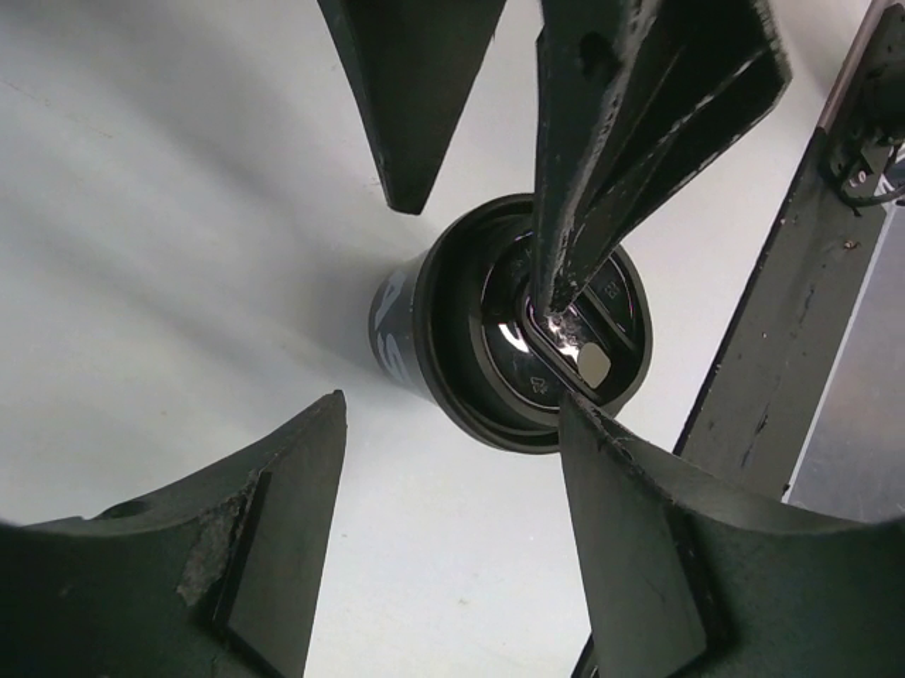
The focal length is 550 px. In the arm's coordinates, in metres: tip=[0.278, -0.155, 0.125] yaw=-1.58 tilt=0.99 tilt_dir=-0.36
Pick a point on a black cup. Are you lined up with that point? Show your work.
Black cup: pixel (457, 332)
Spot straight below the gripper: (330, 388)
Gap right in the picture ≈ 0.015 m
Gap up in the picture ≈ 0.021 m
Picture right, in the arm's axes = (cos(yaw), sin(yaw)) = (cos(-1.58), sin(-1.58)) = (-0.009, -1.000)
Picture up, in the arm's axes = (-sin(yaw), cos(yaw)) = (1.000, -0.009)
Move = gap right × picture right + gap up × picture up = 0.015 × (-0.009, -1.000) + 0.021 × (1.000, -0.009) = (0.021, -0.015) m
Target = tip + move = (0.278, -0.155) + (0.021, -0.015) = (0.299, -0.170) m
Length of the move = √(0.021² + (-0.015)²) = 0.026 m
Lined up (within 0.02 m)? 0.026 ≥ 0.02, so no
